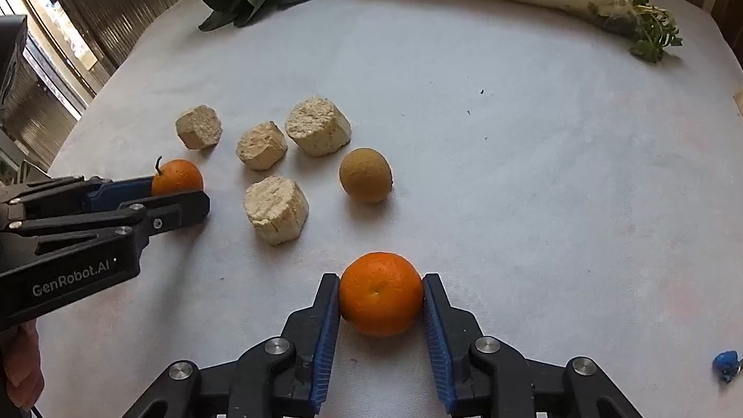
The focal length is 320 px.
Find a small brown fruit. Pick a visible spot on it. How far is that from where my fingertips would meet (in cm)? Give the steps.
Where the fingertips would meet: pixel (377, 291), depth ~ 12.9 cm
Small brown fruit: pixel (364, 171), depth ~ 13.9 cm
Forward = object depth - fingertip depth = 13.9 - 12.9 = 1.0 cm
Right of the fingertips ~ -0.5 cm
Down from the fingertips ~ -4.9 cm
Distance = sqrt(forward**2 + right**2 + down**2) = sqrt(1.0**2 + (-0.5)**2 + (-4.9)**2) = 5.0 cm
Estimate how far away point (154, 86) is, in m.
0.27
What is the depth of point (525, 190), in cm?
14.1
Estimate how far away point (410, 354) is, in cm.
11.7
